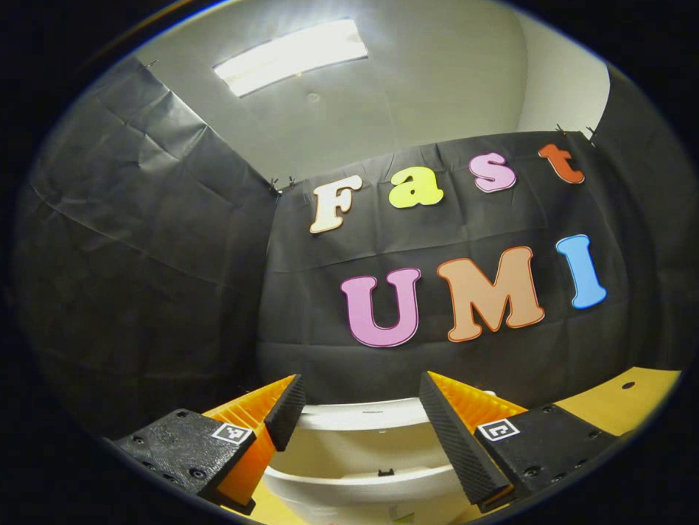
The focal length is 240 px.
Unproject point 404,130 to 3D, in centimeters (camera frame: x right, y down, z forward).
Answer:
(50.6, -144.1, 186.7)

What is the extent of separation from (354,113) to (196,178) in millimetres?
1668

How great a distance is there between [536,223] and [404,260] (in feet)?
1.64

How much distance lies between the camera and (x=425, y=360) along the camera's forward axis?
600 mm

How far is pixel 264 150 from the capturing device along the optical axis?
1.94m

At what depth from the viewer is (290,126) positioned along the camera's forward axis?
1.74 m

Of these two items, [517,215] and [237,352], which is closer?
[517,215]

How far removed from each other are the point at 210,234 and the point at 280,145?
5.431 feet

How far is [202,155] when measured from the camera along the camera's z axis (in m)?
0.68

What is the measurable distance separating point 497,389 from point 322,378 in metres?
0.58

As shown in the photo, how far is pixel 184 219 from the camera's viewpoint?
0.63 meters

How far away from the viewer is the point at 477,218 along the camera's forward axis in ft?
2.30

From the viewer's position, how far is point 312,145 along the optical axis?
1974mm

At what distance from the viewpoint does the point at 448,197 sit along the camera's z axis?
0.79 metres

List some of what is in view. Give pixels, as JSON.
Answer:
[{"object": "table", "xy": [619, 402]}]

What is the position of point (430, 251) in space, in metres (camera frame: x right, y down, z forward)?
(0.267, -0.043, 0.733)

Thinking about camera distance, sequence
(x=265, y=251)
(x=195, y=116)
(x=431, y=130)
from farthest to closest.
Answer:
(x=431, y=130), (x=265, y=251), (x=195, y=116)

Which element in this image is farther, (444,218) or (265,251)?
(265,251)
